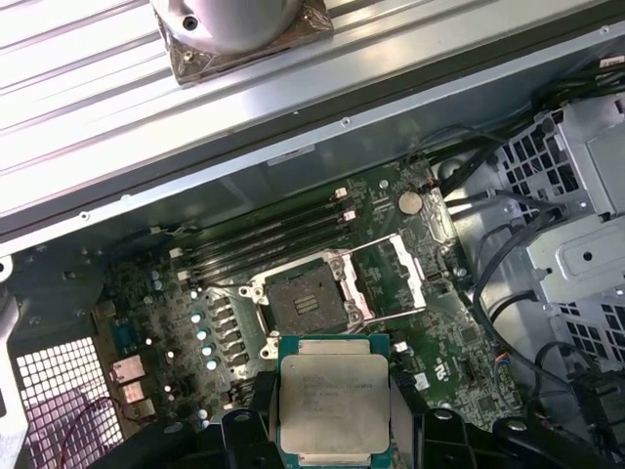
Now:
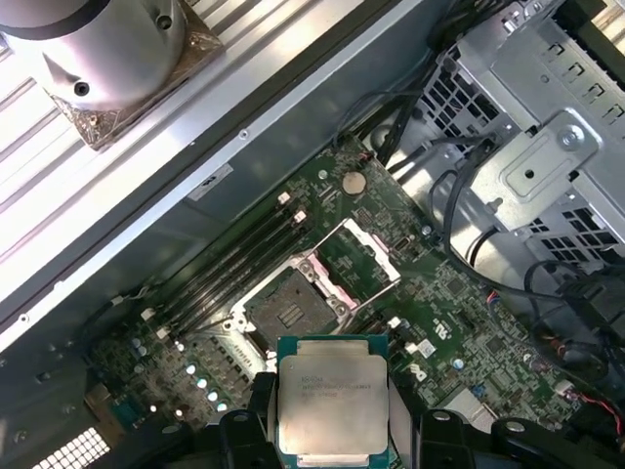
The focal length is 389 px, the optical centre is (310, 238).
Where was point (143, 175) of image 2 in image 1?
[214, 123]
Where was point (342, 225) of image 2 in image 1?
[388, 238]
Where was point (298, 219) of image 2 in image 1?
[347, 217]
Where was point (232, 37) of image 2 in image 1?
[344, 25]
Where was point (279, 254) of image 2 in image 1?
[316, 243]
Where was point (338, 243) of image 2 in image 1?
[374, 254]
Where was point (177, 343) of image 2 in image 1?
[192, 290]
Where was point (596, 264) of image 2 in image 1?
[614, 364]
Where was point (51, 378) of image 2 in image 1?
[74, 279]
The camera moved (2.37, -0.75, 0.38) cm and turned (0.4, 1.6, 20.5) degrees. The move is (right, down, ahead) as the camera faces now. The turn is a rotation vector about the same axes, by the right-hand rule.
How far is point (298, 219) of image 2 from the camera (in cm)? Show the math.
Match in image 1: (347, 217)
Lens distortion: small
With the camera's turn undone = (347, 217) rotated by (-0.4, -1.6, -20.5) degrees = (327, 210)
Parallax in x = 327 - 298 = 29 px
Pixels from centre = 327 - 310 = 17 px
Depth = (focal length * move right - pixels from centre * move ahead) / parallax = (389 * 2.37 - 17 * 0.38) / 29 = (921.93 - 6.46) / 29 = 915.47 / 29 = 31.6 cm
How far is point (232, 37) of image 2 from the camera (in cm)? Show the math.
Match in image 1: (344, 25)
Lens distortion: small
With the camera's turn undone = (344, 25) rotated by (-0.4, -1.6, -20.5) degrees = (257, 32)
Parallax in x = 257 - 232 = 25 px
Pixels from centre = 257 - 310 = -53 px
Depth = (focal length * move right - pixels from centre * move ahead) / parallax = (389 * 2.37 - (-53) * 0.38) / 25 = (921.93 - (-20.14)) / 25 = 942.07 / 25 = 37.7 cm
